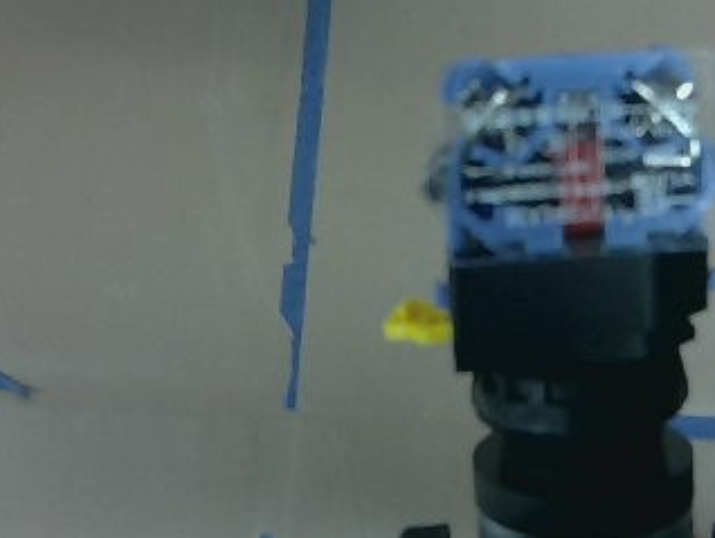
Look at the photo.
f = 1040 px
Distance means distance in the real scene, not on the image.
distance between the spot at pixel x=702, y=181 and the spot at pixel x=266, y=163 = 337 mm.
lens-to-spot at pixel x=702, y=181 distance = 116 mm.
viewer distance to the spot at pixel x=266, y=163 = 441 mm.
the spot at pixel x=115, y=136 camera range = 444 mm.
